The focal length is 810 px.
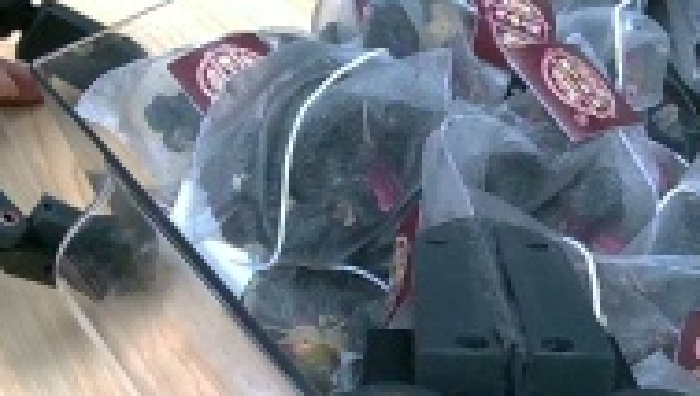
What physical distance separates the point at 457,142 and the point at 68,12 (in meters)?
0.196

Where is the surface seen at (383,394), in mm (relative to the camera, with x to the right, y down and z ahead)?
(3, 19, 76)

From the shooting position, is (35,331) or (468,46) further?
(35,331)

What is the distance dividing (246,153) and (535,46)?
0.174 feet

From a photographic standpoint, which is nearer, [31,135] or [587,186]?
[587,186]

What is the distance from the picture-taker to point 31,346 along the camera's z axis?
232 millimetres

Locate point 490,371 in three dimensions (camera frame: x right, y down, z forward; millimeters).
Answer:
(14, 18, 80)

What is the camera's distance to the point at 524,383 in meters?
0.079

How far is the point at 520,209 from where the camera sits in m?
0.135

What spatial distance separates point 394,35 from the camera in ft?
0.491

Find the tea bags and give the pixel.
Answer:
[664,135]

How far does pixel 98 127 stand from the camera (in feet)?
0.512

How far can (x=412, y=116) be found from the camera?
14.0 centimetres

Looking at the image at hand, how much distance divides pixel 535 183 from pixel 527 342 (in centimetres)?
5.6

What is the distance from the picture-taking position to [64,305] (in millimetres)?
241

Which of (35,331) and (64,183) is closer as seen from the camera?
(35,331)

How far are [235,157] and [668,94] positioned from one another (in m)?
0.091

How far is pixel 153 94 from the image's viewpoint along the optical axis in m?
0.161
